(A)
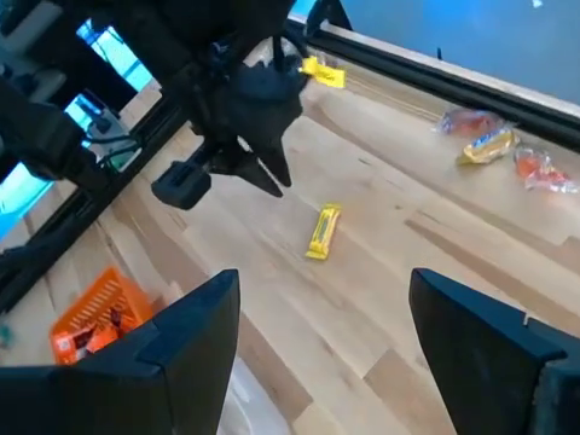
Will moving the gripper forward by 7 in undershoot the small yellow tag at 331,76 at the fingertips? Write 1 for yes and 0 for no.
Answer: 1
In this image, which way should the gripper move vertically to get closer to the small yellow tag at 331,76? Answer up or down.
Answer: up
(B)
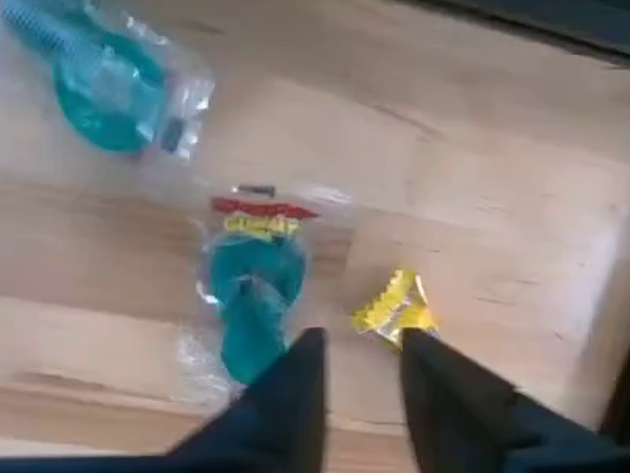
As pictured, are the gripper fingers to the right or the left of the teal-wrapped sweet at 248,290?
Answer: right
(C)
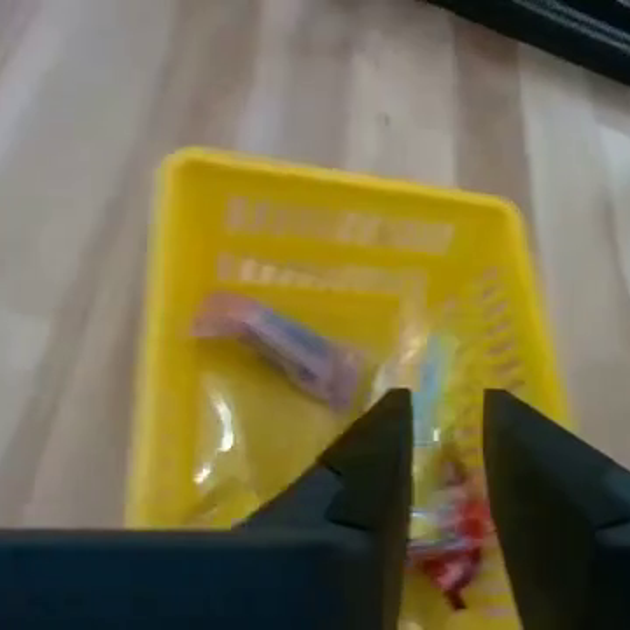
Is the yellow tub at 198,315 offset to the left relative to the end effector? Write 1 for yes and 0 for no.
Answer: 1
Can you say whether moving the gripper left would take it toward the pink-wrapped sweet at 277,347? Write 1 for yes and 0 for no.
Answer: 1
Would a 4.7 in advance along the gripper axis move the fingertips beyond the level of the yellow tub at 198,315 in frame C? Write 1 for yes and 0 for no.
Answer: 1
